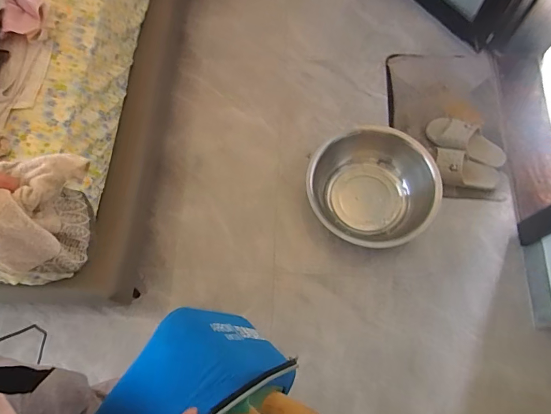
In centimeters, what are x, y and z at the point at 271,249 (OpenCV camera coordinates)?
(-1.3, 13.1, 119.2)

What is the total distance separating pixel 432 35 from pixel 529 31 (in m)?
0.304

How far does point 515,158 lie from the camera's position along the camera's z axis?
4.131ft

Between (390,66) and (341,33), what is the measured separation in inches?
9.13

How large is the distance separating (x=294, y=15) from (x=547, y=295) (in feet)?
4.109

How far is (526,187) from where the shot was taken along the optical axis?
1.237 meters

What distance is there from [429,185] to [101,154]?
0.877 meters

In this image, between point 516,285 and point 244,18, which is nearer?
point 516,285

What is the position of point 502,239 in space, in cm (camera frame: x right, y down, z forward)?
(67.5, 9.8, 116.0)

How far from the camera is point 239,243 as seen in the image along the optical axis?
3.922 feet

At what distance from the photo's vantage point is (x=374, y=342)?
107.9 centimetres

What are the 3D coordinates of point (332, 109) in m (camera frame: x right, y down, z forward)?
(0.196, -0.332, 1.345)

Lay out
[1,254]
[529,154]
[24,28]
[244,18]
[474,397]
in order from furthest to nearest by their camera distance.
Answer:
[244,18], [529,154], [474,397], [24,28], [1,254]

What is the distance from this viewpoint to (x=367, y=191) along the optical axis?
48.86 inches

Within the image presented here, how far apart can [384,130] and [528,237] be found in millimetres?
509

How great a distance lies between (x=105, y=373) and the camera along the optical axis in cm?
106.5

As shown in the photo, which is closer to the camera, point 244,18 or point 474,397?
point 474,397

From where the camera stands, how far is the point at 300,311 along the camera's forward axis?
1.117 meters

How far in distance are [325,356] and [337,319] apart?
0.107 metres

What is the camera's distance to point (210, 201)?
1238 millimetres

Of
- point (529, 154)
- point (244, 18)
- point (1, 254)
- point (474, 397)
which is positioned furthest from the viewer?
point (244, 18)

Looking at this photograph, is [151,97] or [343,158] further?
[151,97]

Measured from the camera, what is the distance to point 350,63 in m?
1.430
